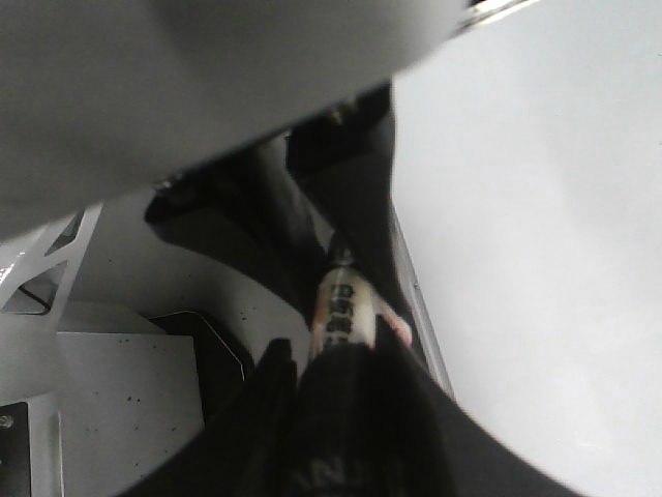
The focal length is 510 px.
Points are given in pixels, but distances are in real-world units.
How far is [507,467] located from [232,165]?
80 mm

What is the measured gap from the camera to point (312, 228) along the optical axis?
0.137 meters

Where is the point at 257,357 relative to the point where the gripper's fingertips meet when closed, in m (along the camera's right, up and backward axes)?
(-0.158, -0.234, -1.004)

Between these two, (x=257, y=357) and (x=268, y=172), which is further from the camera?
(x=257, y=357)

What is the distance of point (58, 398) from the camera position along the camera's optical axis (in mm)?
530

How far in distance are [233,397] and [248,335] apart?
107.9 centimetres

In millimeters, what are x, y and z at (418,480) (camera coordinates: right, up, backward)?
(12, -31, -65)

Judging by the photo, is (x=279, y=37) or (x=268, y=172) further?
(x=268, y=172)

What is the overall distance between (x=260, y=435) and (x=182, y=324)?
97.7 cm

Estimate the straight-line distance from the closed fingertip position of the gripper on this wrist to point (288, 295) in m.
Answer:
0.038

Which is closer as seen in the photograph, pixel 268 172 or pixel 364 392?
pixel 364 392

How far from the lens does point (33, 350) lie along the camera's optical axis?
51.7cm

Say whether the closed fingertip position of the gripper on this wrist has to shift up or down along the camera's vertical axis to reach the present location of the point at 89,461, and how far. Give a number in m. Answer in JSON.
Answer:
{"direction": "down", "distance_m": 0.206}

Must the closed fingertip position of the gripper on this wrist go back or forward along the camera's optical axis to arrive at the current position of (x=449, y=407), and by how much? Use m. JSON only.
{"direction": "back", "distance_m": 0.034}

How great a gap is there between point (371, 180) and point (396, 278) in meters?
0.042

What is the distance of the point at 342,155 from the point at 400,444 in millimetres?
58

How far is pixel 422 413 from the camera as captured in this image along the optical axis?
80mm

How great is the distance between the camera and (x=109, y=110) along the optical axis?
72 millimetres

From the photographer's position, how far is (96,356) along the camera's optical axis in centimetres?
61.4

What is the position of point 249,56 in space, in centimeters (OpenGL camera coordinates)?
(-1.0, 2.4, -6.7)

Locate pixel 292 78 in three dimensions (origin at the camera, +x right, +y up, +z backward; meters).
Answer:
(-0.005, 0.022, -0.071)

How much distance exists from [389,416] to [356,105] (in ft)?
0.199

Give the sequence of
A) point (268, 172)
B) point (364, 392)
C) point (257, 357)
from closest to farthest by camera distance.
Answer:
point (364, 392) < point (268, 172) < point (257, 357)

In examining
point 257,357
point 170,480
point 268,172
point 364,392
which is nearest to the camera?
point 170,480

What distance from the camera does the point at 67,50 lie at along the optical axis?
65 millimetres

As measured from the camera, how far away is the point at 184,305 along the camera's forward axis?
1.148 m

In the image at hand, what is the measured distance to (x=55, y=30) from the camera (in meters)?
0.063
